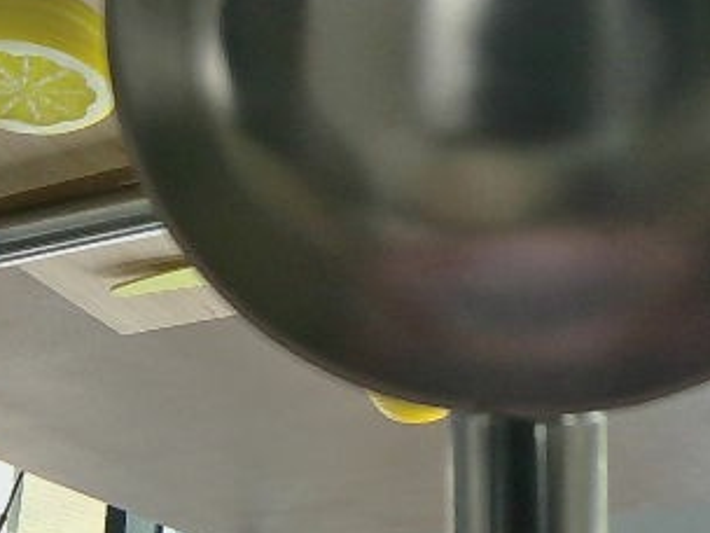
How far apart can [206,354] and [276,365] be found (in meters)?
0.05

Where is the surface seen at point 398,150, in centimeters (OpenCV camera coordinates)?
(0.4, -1.1, 10.0)

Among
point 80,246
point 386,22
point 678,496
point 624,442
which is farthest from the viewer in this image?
point 678,496

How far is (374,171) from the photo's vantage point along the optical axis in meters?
0.10

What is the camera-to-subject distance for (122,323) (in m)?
0.62

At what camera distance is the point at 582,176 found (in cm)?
10.2

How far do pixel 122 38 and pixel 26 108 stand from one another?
0.31 meters

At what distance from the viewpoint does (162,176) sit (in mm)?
117

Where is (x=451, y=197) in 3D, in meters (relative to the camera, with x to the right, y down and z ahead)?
(0.009, -0.006, 0.100)

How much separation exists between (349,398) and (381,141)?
2.305ft

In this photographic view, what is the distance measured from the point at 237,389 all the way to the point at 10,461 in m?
0.25

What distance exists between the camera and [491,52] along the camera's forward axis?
98 millimetres

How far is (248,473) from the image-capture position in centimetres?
96.3

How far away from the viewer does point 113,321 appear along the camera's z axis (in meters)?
0.62

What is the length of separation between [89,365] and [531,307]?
650mm

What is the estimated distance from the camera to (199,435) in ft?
2.83

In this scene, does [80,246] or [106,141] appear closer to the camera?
[106,141]

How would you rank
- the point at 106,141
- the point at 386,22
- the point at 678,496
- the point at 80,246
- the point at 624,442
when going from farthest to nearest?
the point at 678,496 → the point at 624,442 → the point at 80,246 → the point at 106,141 → the point at 386,22

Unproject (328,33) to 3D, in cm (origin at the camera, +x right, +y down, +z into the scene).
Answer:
(-0.2, -2.1, 9.8)

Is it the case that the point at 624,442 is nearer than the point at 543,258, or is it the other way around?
the point at 543,258

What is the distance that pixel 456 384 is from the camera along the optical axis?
110 mm

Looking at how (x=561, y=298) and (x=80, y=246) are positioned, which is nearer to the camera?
(x=561, y=298)

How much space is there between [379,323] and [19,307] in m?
0.56
